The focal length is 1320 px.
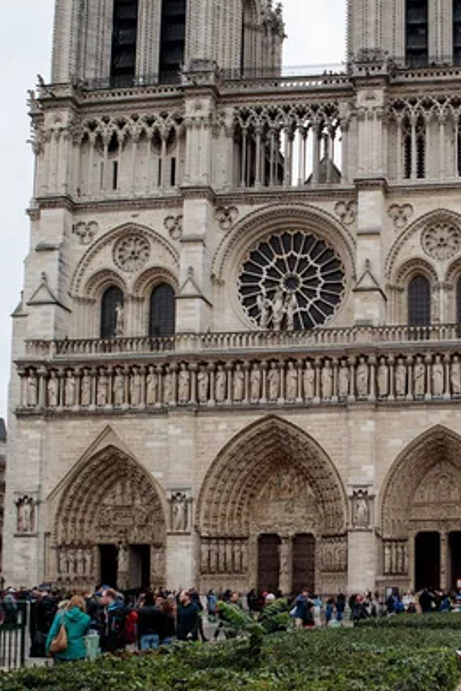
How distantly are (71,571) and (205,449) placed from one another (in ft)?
18.6

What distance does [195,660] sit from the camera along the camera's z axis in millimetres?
14626

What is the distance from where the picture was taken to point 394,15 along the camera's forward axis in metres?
41.1

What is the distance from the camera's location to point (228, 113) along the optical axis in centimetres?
4135

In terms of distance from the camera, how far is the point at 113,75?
4390 centimetres

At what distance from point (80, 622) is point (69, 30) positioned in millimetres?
30805

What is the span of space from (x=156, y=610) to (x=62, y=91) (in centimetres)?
2497

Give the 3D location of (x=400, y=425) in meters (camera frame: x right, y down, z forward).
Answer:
(4.81, 2.25, 37.22)

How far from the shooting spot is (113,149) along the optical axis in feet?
140

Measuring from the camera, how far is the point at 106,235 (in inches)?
1643

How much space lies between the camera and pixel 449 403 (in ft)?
121

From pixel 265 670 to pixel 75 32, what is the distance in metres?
32.7

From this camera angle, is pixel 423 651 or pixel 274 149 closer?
pixel 423 651

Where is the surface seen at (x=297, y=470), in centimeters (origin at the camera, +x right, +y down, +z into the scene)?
(200, 373, 3915)

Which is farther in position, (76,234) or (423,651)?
(76,234)

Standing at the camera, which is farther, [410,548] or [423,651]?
[410,548]

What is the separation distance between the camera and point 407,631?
21.0 m

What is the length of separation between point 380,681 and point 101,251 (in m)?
30.5

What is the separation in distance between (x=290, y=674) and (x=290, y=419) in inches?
982

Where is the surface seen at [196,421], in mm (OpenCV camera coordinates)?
(-981, 2223, 38649)

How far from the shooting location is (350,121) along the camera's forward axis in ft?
132
